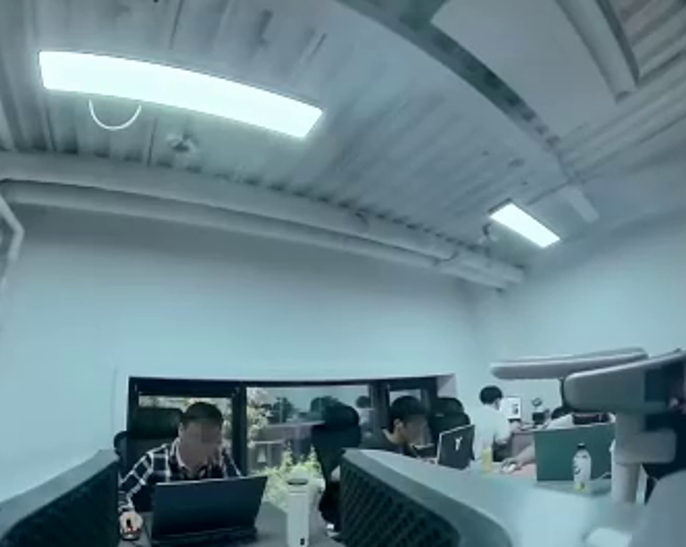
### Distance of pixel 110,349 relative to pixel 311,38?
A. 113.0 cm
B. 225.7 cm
B

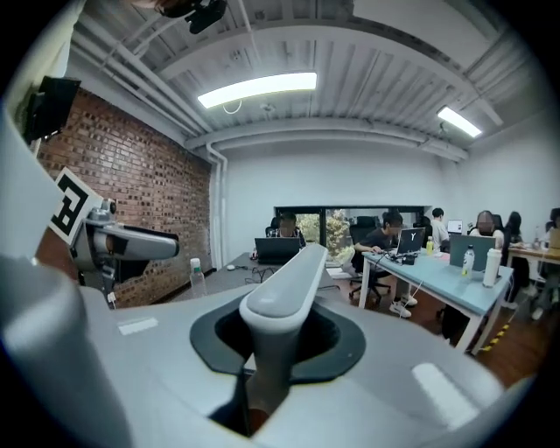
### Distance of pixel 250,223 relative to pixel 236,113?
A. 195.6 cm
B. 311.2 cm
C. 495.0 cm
A

